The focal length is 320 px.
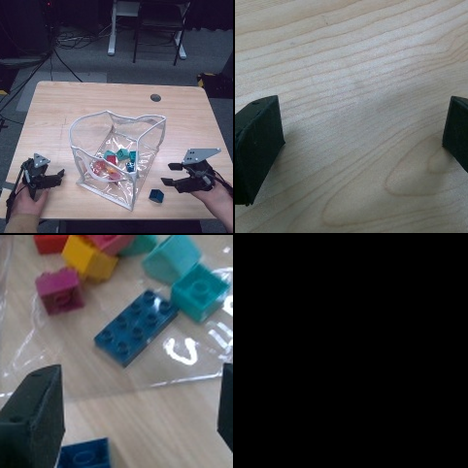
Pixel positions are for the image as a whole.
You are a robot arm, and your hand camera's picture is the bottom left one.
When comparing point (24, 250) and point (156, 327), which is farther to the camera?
point (24, 250)

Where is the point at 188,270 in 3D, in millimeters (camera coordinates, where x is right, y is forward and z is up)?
(55, 244, 62)

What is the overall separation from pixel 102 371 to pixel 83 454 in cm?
6.6

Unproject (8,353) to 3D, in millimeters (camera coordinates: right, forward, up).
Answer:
(-85, 249, -2)

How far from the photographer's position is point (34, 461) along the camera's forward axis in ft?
0.23

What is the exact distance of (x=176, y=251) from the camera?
249 millimetres

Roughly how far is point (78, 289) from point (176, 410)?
12.1cm

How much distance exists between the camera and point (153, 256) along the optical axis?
25.3 centimetres

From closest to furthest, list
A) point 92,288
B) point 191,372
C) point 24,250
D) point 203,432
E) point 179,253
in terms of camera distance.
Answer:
point 203,432 < point 191,372 < point 179,253 < point 92,288 < point 24,250

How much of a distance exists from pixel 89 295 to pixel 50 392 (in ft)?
0.64

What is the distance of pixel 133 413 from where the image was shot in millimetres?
218

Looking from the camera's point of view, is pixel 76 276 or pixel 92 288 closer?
pixel 76 276

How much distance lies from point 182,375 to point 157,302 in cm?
6.1

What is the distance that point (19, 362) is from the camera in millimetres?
244

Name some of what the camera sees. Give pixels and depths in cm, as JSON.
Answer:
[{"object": "dark blue plate", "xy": [136, 325], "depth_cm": 23.7}]

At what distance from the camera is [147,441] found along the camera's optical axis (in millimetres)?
208

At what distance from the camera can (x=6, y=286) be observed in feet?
0.93

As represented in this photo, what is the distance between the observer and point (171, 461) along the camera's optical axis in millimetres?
200
